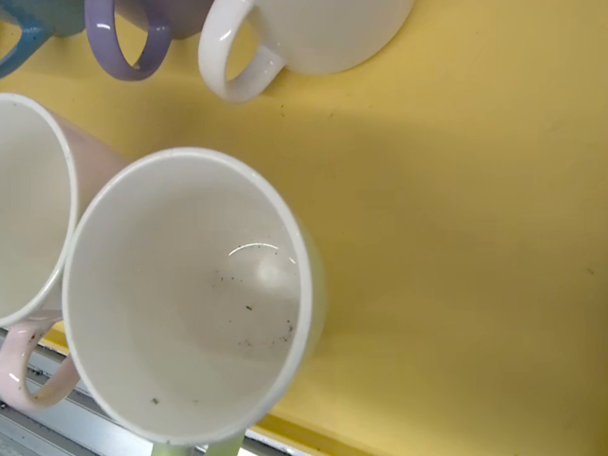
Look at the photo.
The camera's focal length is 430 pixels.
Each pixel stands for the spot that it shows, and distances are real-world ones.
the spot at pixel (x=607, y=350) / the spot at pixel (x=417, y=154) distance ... 10.5cm
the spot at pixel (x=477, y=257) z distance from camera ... 20.7cm
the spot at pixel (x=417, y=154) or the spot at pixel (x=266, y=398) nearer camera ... the spot at pixel (x=266, y=398)
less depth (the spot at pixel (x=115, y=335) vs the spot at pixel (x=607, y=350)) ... the spot at pixel (x=115, y=335)
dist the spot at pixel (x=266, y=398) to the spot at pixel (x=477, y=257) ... 13.2cm
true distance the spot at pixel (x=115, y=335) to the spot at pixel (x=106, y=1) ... 13.1cm
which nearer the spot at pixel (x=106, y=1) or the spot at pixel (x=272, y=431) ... the spot at pixel (x=106, y=1)
